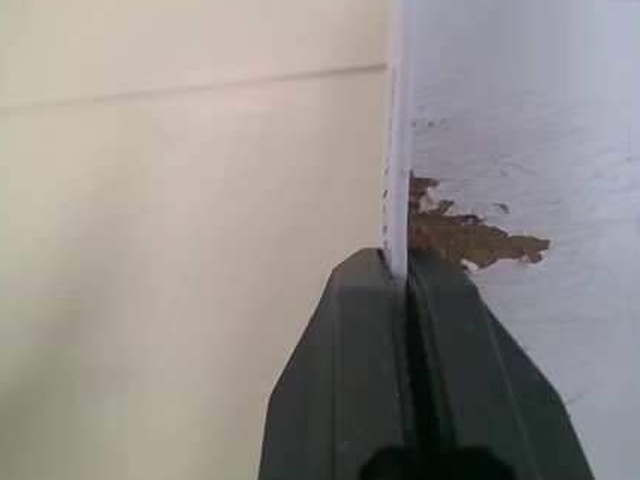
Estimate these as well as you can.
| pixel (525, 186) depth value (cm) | 12.2 |
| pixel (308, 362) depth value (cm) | 6.8 |
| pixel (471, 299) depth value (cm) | 7.4 |
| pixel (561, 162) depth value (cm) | 12.4 |
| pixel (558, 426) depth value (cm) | 6.3 |
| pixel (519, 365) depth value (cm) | 6.7 |
